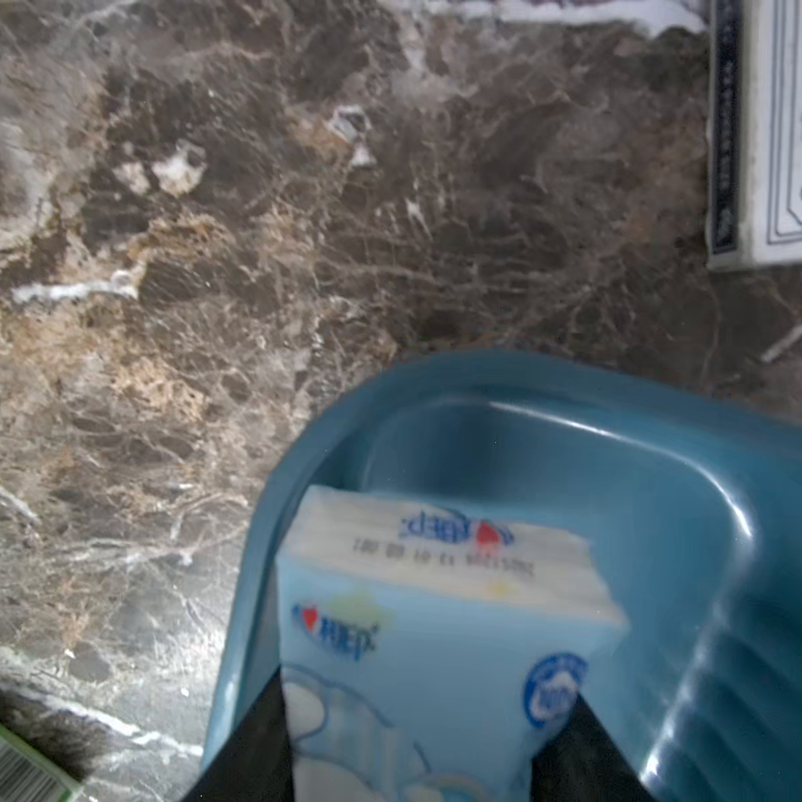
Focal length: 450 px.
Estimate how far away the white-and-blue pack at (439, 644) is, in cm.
6.2
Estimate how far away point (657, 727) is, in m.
0.155
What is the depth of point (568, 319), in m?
0.146
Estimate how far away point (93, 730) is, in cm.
18.1
